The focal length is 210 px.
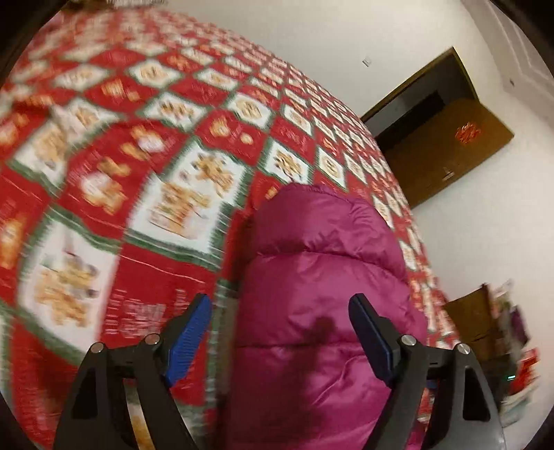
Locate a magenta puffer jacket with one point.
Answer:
(322, 277)

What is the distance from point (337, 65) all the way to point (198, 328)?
221.2 centimetres

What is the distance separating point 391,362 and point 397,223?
1.717 feet

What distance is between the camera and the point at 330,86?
1.645m

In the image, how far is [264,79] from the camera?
1.441 ft

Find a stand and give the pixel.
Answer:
(474, 318)

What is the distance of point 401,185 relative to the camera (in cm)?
222.1

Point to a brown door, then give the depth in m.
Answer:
(450, 149), 1.658 m

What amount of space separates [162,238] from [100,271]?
0.176ft

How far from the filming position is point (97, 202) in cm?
11.4

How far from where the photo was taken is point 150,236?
13.5 centimetres

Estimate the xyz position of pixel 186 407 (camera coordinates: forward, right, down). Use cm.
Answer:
(9.4, -5.9, 10.8)

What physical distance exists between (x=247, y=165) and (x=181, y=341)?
206mm

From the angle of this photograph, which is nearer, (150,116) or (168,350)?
(168,350)

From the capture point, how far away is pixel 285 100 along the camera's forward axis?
427 millimetres

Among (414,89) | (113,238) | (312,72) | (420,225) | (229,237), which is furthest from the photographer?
(414,89)

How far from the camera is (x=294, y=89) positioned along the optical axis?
0.531 m

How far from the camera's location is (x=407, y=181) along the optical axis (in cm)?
215.0

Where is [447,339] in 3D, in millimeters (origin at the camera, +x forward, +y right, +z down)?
(423, 488, 294)

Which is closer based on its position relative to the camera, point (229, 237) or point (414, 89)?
point (229, 237)
